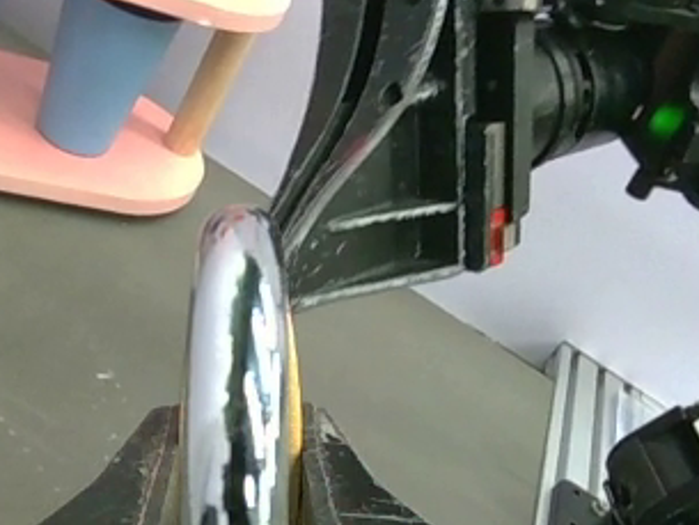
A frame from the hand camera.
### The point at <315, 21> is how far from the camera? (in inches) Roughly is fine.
32

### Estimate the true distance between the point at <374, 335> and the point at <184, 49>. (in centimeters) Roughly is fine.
33

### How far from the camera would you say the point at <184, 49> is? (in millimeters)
856

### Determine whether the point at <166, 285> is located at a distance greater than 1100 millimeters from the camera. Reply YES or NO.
NO

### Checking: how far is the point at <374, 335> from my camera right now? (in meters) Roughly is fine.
0.76

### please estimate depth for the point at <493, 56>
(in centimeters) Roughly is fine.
30

